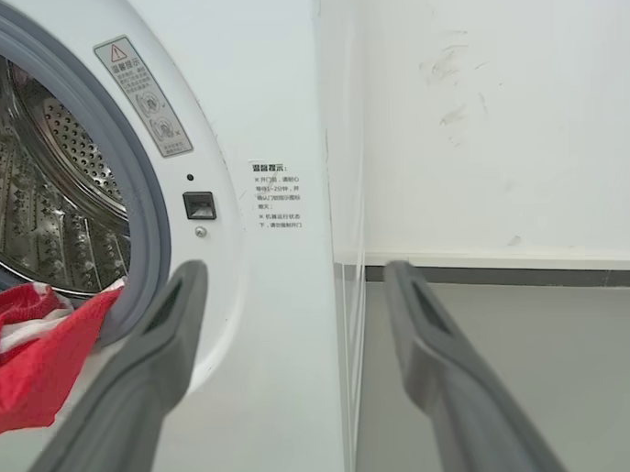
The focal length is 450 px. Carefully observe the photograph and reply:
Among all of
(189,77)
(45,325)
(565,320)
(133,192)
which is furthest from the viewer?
(565,320)

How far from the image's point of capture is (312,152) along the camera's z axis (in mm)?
283

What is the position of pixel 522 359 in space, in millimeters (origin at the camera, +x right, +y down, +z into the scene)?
(368, 221, 814)

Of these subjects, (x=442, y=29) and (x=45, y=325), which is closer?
(x=45, y=325)

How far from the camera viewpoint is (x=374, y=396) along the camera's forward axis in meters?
0.771

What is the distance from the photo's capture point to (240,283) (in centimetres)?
34.6

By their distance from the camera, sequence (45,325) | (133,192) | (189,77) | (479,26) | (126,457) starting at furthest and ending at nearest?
(479,26), (45,325), (133,192), (189,77), (126,457)

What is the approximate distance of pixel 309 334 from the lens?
1.175 ft

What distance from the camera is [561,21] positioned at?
2.472 ft

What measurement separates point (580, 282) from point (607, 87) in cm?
39.7

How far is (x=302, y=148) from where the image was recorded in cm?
28.2

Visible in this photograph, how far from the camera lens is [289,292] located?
0.339 meters

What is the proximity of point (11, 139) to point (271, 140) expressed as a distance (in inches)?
25.78

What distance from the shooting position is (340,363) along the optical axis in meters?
0.386

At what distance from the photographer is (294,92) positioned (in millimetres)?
265

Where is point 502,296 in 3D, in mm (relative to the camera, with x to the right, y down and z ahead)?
(395, 128, 974)

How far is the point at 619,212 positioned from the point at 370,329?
52.9cm

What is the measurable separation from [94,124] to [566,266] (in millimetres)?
930

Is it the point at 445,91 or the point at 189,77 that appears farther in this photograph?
the point at 445,91

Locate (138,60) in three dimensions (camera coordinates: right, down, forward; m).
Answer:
(-0.114, -0.113, 0.287)

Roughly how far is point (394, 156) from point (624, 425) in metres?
0.590

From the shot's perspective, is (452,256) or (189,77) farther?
(452,256)

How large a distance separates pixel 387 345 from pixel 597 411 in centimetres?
34.8
